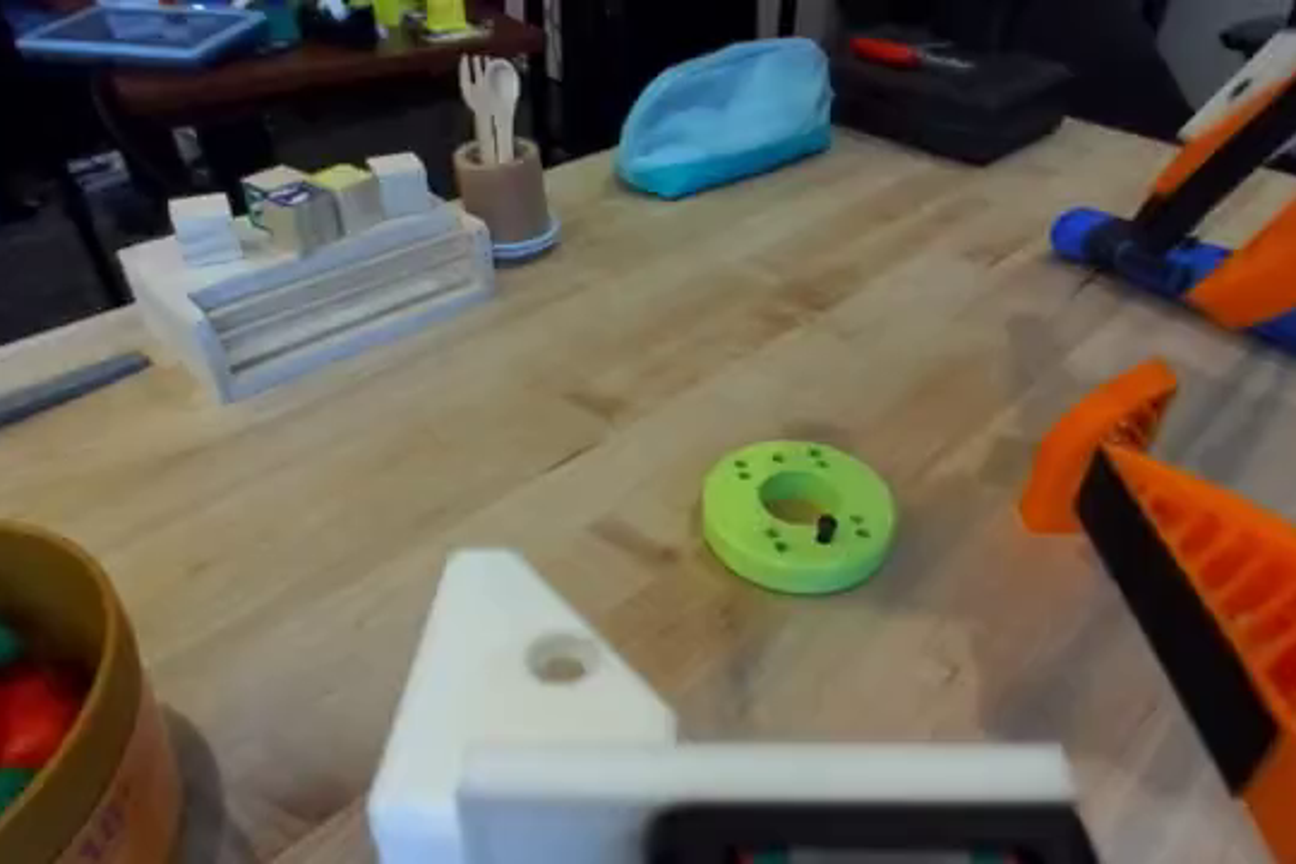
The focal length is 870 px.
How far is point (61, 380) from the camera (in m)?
0.49
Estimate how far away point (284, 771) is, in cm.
31.1
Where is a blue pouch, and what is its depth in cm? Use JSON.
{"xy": [733, 111], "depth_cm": 72.4}
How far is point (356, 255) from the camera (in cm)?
52.6
